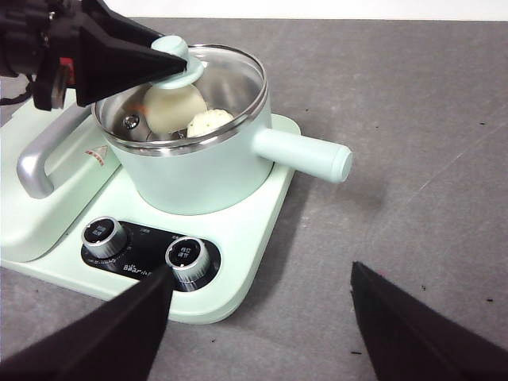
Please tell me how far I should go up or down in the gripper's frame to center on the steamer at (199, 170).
Shift 0.021 meters down.
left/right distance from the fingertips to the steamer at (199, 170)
Something like 0.051 meters to the left.
